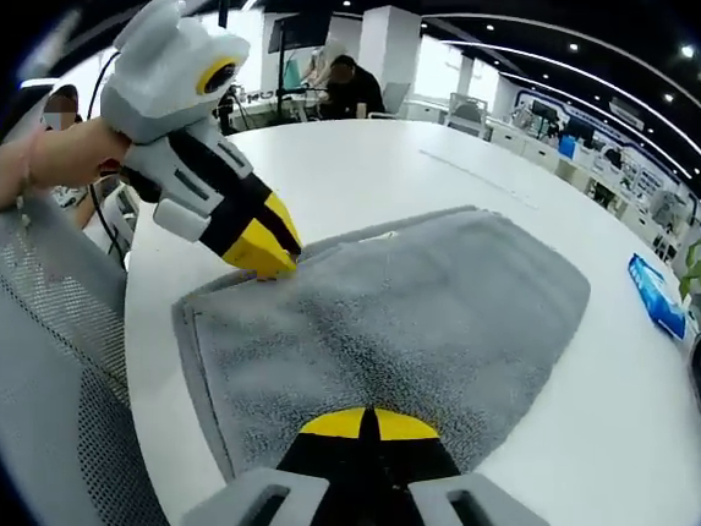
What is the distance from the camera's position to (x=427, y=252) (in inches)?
7.89

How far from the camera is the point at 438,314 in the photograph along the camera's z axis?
15.3 cm

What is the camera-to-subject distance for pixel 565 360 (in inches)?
5.51

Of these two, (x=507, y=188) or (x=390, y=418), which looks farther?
(x=507, y=188)

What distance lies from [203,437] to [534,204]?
21.77 inches

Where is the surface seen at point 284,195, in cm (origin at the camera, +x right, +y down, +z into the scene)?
(-8.3, -8.6, 30.9)

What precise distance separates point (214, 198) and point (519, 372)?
204 millimetres

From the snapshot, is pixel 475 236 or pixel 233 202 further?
pixel 475 236

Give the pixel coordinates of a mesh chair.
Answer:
(49, 392)

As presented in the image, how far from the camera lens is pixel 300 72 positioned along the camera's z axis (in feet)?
4.766

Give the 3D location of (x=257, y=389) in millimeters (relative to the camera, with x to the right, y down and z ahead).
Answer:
(-46, 60, 109)

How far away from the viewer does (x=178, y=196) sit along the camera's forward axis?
108mm

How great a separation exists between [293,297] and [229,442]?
9.2 centimetres

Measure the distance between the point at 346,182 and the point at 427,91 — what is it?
212.02 inches

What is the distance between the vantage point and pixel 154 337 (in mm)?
139

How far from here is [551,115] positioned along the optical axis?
11.659ft

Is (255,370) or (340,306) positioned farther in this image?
(340,306)

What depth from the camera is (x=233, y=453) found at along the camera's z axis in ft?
0.281
